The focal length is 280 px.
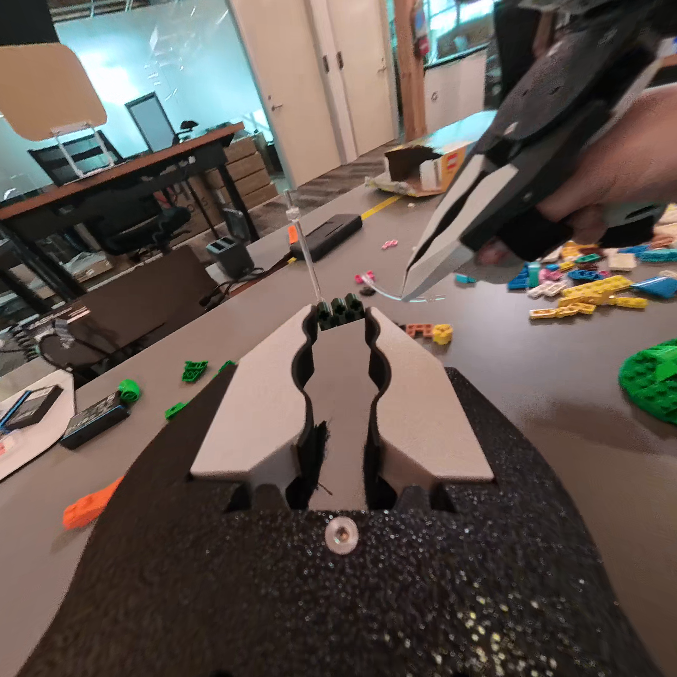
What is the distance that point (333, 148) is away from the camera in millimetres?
4142

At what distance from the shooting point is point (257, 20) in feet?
9.992

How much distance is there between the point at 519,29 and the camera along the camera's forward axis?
4.991 ft

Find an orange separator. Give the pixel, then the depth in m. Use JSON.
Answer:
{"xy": [87, 506], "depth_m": 0.211}

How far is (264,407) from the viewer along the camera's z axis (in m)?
0.079

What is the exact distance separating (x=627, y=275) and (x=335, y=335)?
26.8 cm

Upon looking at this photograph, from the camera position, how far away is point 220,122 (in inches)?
127.19

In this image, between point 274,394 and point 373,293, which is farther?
point 373,293

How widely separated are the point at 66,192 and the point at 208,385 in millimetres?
1596

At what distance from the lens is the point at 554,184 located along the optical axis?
130 millimetres

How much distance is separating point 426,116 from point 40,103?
4.376 metres

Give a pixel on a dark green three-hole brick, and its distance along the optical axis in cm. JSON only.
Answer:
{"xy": [340, 311], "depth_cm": 13.9}

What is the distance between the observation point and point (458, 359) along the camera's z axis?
0.233 m

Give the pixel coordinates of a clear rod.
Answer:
(305,253)

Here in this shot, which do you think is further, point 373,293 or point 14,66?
point 14,66

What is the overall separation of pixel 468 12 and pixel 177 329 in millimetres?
5803

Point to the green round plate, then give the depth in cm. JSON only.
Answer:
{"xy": [651, 381], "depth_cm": 17.5}

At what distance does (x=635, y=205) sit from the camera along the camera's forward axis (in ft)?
0.519

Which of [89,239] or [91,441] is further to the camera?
[89,239]

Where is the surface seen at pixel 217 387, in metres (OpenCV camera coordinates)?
(-0.037, 0.015, 0.086)

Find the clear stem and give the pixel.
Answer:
(393,297)

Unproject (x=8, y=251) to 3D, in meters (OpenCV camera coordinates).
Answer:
(-1.479, -0.390, 1.273)
